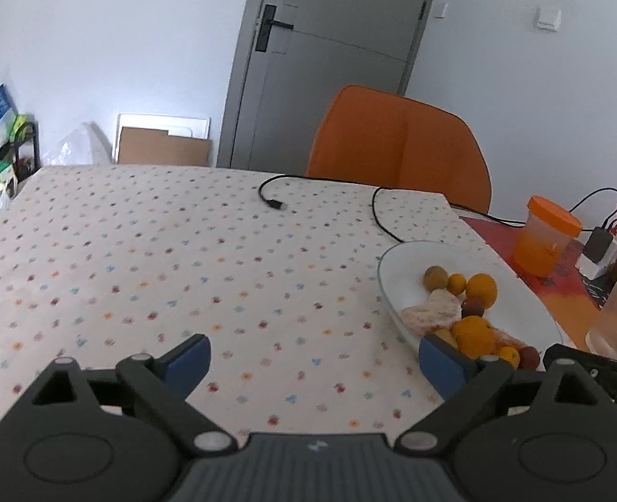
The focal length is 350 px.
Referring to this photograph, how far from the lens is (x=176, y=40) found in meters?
1.312

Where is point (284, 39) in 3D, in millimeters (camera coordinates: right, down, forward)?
(-115, -977, 1415)

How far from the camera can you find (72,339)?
0.211 metres

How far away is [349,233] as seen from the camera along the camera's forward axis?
1.429 ft

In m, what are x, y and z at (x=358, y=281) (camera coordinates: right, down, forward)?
(0.050, 0.031, 0.353)

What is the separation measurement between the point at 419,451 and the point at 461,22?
1.696m

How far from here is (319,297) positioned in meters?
0.319

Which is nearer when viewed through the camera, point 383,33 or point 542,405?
point 542,405

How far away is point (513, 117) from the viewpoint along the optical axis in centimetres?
101.0

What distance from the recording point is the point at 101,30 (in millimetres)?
1172

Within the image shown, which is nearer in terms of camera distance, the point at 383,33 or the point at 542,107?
the point at 542,107

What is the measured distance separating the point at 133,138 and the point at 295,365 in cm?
157.3

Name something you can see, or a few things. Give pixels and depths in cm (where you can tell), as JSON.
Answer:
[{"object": "orange chair", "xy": [396, 147], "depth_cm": 78.2}, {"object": "plate", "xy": [396, 270], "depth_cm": 33.8}, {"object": "black cable", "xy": [276, 204]}]

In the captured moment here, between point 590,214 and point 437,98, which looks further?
point 437,98

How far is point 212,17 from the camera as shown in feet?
4.240

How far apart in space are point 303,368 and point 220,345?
6.3 centimetres

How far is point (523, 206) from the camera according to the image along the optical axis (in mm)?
992

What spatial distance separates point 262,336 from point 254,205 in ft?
0.722
